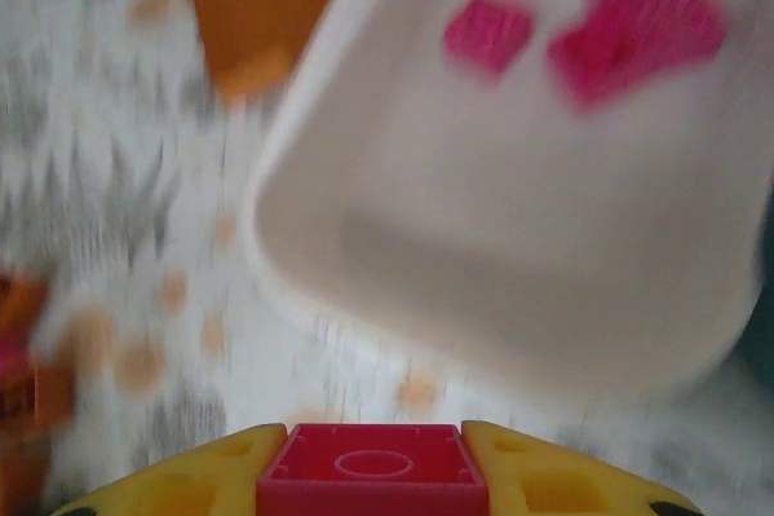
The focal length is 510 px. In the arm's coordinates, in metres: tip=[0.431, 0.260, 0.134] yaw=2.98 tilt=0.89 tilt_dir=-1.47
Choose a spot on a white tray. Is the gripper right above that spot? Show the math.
White tray: at (551, 248)
Where the gripper would land: (370, 450)
Gap right in the picture ≈ 0.047 m
Gap up in the picture ≈ 0.081 m
Picture right, in the arm's axes = (cos(yaw), sin(yaw)) = (cos(2.98), sin(2.98)) = (-0.987, 0.161)
Picture up, in the arm's axes = (-sin(yaw), cos(yaw)) = (-0.161, -0.987)
Move = gap right × picture right + gap up × picture up = 0.047 × (-0.987, 0.161) + 0.081 × (-0.161, -0.987) = (-0.059, -0.072) m
Target = tip + move = (0.431, 0.260) + (-0.059, -0.072) = (0.372, 0.188) m
Length of the move = √((-0.059)² + (-0.072)²) = 0.093 m
Lined up (within 0.02 m)? 0.093 ≥ 0.02, so no
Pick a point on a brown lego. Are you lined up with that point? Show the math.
Brown lego: at (8, 303)
Where the gripper would land: (370, 450)
Gap right in the picture ≈ -0.226 m
Gap up in the picture ≈ 0.082 m
Picture right, in the arm's axes = (cos(yaw), sin(yaw)) = (cos(2.98), sin(2.98)) = (-0.987, 0.161)
Picture up, in the arm's axes = (-sin(yaw), cos(yaw)) = (-0.161, -0.987)
Move = gap right × picture right + gap up × picture up = -0.226 × (-0.987, 0.161) + 0.082 × (-0.161, -0.987) = (0.210, -0.117) m
Target = tip + move = (0.431, 0.260) + (0.210, -0.117) = (0.641, 0.143) m
Length of the move = √(0.210² + (-0.117)²) = 0.240 m
Lined up (within 0.02 m)? 0.240 ≥ 0.02, so no
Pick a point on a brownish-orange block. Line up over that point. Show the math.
Brownish-orange block: at (31, 400)
Where the gripper would land: (370, 450)
Gap right in the picture ≈ -0.199 m
Gap up in the picture ≈ 0.031 m
Picture right, in the arm's axes = (cos(yaw), sin(yaw)) = (cos(2.98), sin(2.98)) = (-0.987, 0.161)
Picture up, in the arm's axes = (-sin(yaw), cos(yaw)) = (-0.161, -0.987)
Move = gap right × picture right + gap up × picture up = -0.199 × (-0.987, 0.161) + 0.031 × (-0.161, -0.987) = (0.191, -0.063) m
Target = tip + move = (0.431, 0.260) + (0.191, -0.063) = (0.622, 0.197) m
Length of the move = √(0.191² + (-0.063)²) = 0.201 m
Already lined up (within 0.02 m)? 0.201 ≥ 0.02, so no
